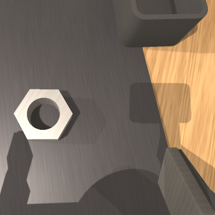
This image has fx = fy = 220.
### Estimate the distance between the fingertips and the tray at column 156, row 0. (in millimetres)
roughly 196 mm

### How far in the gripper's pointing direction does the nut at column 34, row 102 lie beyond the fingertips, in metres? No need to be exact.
Roughly 0.07 m.

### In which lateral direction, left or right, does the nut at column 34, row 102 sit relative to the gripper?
That's left.

